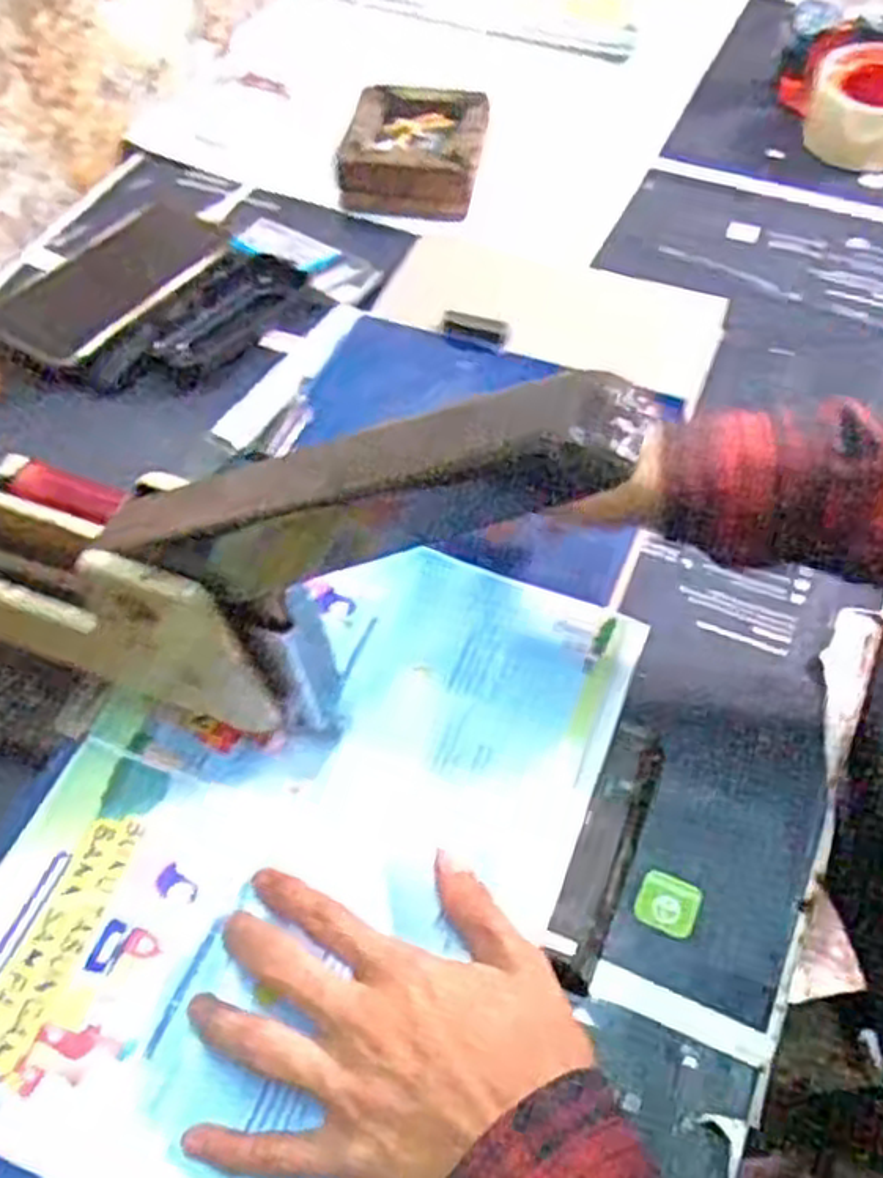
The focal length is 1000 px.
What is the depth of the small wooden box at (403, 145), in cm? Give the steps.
Opposite edges: (335, 153), (481, 152)
True size ≈ 10.5 cm
Size in pixels = sqrt((481 - 335)^2 + (153 - 152)^2) = 146 px
Depth = focal length * true size / size in pixels = 1000 * 10.5 / 146 = 71.9 cm
